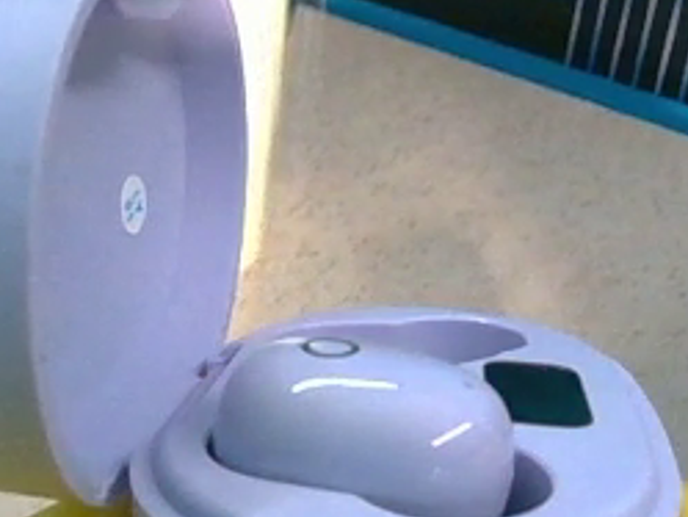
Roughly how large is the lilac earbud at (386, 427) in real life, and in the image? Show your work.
True size ≈ 2.1 cm
Edges: (218, 385), (516, 460)
Apparent size = √((516 − 218)² + (460 − 385)²) = 307 px
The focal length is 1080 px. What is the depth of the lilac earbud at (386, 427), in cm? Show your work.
Distance from the camera = focal length × true size / apparent size = 1080 × 2.1 / 307 = 7.4 cm
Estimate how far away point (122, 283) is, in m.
0.089
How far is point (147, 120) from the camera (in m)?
0.095
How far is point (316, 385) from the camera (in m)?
0.071
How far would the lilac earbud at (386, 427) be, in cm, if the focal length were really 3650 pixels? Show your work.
Distance from the camera = focal length × true size / apparent size = 3650 × 2.1 / 307 = 25.0 cm
